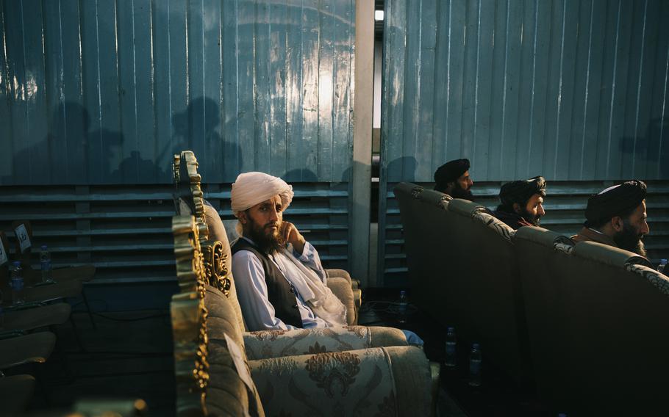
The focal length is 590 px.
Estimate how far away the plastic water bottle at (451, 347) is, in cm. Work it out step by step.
Edge pixels: (451, 326), (450, 367)
True size ≈ 25.5 cm
Size in the image = √((451 - 450)² + (367 - 326)²) = 41 px
Distance = focal length · true size / size in the image = 590 · 25.5 / 41 = 367.0 cm
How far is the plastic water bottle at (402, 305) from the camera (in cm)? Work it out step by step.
Edge pixels: (403, 290), (402, 324)
True size ≈ 27.5 cm
Size in the image = √((403 - 402)² + (324 - 290)²) = 34 px
Distance = focal length · true size / size in the image = 590 · 27.5 / 34 = 477.2 cm
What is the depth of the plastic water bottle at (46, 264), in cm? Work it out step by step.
Edge pixels: (44, 245), (47, 283)
True size ≈ 26.6 cm
Size in the image = √((47 - 44)² + (283 - 245)²) = 38 px
Distance = focal length · true size / size in the image = 590 · 26.6 / 38 = 413.0 cm
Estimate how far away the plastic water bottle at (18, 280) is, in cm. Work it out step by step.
Edge pixels: (17, 260), (17, 305)
True size ≈ 26.4 cm
Size in the image = 305 - 260 = 45 px
Distance = focal length · true size / size in the image = 590 · 26.4 / 45 = 346.1 cm
